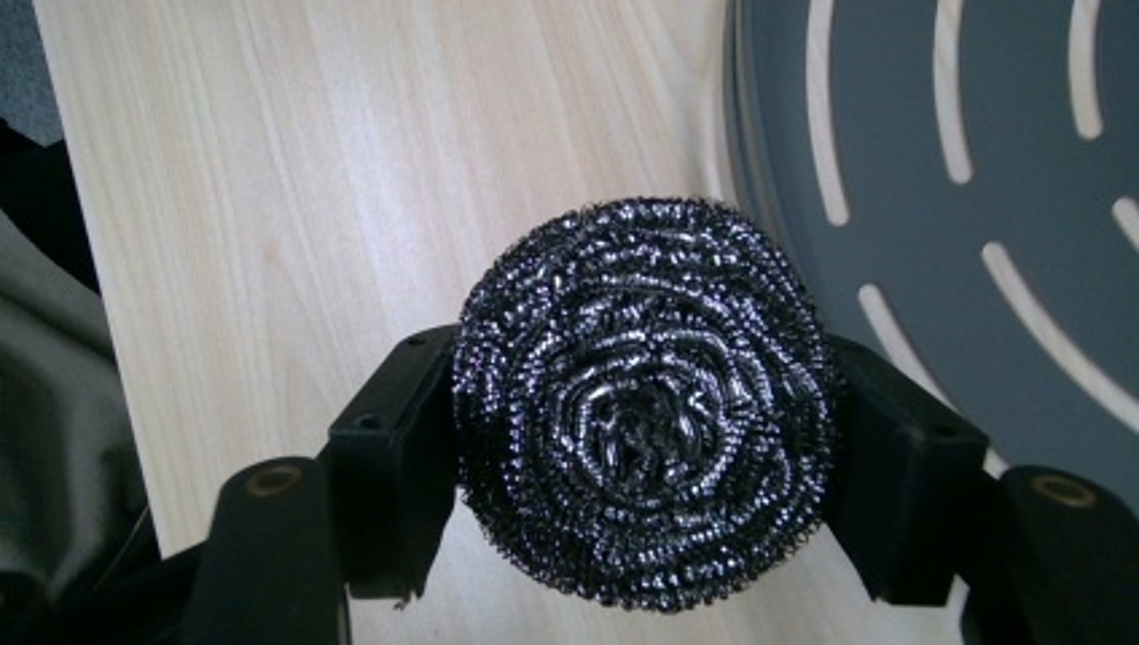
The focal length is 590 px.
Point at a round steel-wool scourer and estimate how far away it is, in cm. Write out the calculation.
Location: (646, 374)
Edge pixels: (646, 200), (646, 608)
Size in pixels = 608 − 200 = 408 px
Physical size ≈ 4.8 cm
Distance from the camera = focal length × physical size ÷ size in pixels = 590 × 4.8 ÷ 408 = 6.9 cm
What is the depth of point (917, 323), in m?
0.187
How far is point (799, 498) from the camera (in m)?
0.067
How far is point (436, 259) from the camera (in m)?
0.207
